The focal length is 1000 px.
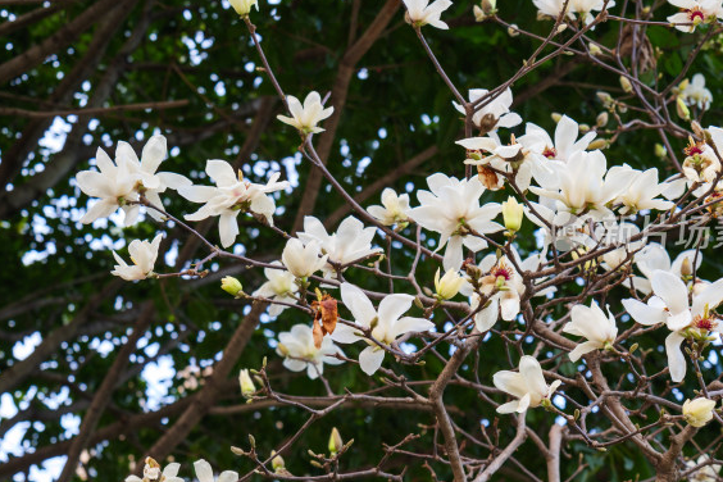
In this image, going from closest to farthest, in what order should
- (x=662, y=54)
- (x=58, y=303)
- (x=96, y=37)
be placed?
(x=662, y=54), (x=96, y=37), (x=58, y=303)

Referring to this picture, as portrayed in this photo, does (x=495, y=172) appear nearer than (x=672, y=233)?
Yes

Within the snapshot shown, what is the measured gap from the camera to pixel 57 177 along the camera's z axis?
3.70 m

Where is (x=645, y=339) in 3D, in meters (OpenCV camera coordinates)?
(0.82, 0.28, 2.92)

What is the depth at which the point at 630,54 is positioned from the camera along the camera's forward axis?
266 cm

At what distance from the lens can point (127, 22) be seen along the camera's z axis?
165 inches

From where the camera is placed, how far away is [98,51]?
3532 mm

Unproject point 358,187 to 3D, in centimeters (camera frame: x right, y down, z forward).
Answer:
(-1, -18, 347)

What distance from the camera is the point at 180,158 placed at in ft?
14.2

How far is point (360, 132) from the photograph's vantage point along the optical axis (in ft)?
10.8

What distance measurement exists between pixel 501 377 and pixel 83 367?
3.57 meters

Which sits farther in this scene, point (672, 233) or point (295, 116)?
point (672, 233)

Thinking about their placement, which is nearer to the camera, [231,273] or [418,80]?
[418,80]

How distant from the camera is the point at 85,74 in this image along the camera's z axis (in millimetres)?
3630

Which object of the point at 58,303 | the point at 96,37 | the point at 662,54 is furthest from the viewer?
the point at 58,303

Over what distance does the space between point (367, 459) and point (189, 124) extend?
1.51 m

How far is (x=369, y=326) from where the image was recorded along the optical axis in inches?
53.6

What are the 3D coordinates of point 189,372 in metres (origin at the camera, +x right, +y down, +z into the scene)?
(-0.80, 0.61, 4.61)

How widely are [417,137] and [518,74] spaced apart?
205cm

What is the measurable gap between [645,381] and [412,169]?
1.73 metres

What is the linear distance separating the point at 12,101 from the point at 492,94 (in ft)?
8.80

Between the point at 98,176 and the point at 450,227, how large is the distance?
1.62 ft

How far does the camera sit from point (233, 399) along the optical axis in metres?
4.19
